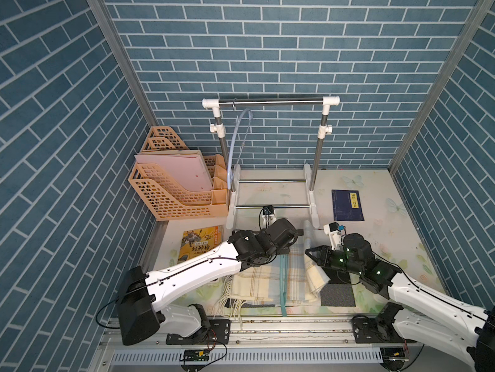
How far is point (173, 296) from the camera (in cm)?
43.1
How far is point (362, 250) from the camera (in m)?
0.60
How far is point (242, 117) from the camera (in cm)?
81.5
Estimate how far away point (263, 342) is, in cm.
74.4
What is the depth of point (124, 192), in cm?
84.9
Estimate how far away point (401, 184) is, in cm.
120.1
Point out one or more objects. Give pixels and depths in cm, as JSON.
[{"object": "orange plastic file organizer", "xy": [164, 199], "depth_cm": 91.7}, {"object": "green circuit board", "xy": [189, 355], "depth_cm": 73.2}, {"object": "dark blue book", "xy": [347, 205], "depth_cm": 108.6}, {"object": "pink folder", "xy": [189, 173], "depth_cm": 92.0}]
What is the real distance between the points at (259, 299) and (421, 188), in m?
0.85
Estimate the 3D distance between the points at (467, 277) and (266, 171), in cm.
93.8
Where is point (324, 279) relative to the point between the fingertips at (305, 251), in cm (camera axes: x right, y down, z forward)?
5.7, 8.1, -4.0
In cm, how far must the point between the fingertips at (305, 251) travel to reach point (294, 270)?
12.1
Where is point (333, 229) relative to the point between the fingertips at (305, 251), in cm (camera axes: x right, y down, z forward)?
8.4, -8.5, -4.2
